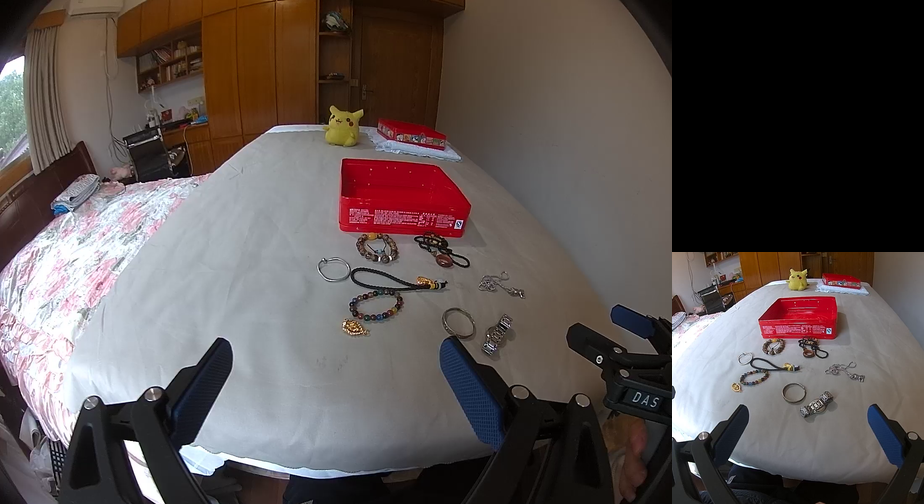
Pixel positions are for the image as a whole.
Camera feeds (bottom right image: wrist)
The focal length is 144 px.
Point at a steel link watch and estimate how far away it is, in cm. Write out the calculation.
Pixel: (816, 407)
Edge pixels: (802, 416), (832, 395)
Size in pixels = sqrt((832 - 802)^2 + (416 - 395)^2) = 37 px
True size ≈ 6.8 cm
Depth = focal length * true size / size in pixels = 144 * 6.8 / 37 = 26.5 cm
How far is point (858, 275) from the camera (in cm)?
233.8
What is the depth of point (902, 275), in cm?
114.0
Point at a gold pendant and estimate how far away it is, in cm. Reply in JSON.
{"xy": [736, 387], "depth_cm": 31.0}
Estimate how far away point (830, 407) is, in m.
0.27
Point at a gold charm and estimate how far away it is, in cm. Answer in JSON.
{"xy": [773, 366], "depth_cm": 35.8}
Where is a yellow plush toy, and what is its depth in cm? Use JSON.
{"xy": [797, 280], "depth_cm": 81.6}
